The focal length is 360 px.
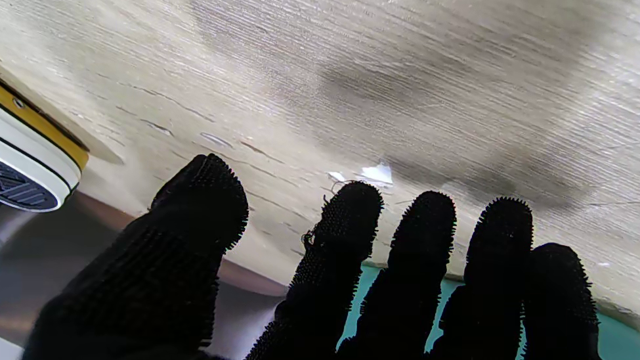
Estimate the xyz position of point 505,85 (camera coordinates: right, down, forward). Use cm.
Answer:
(4.7, -2.4, 8.7)

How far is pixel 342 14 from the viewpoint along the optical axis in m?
0.092

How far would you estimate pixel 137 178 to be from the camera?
1.152 feet

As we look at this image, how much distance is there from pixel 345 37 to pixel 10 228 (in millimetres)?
664

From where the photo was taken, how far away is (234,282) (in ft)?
1.771

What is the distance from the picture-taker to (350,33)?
9.6cm

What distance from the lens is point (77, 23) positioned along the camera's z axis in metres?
0.156

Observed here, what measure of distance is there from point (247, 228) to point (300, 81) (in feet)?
0.764

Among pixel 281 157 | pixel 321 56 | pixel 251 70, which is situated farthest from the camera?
pixel 281 157

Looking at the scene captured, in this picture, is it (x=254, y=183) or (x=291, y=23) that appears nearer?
(x=291, y=23)

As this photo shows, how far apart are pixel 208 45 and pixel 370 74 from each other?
0.061 metres

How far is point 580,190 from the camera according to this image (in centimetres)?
10.5

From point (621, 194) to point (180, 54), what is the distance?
157 mm

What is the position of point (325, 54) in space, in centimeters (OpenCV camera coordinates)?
(0.2, -3.7, 10.7)

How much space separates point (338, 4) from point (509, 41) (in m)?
0.042

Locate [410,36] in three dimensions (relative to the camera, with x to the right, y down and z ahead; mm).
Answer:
(23, -35, 88)

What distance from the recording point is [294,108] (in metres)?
0.139

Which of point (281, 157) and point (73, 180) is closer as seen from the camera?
point (281, 157)

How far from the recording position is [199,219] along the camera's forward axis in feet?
0.254

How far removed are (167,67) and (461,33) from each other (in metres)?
0.121

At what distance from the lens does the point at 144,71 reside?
0.546ft

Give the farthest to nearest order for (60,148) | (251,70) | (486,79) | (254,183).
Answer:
(60,148)
(254,183)
(251,70)
(486,79)

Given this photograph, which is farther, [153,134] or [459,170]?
[153,134]
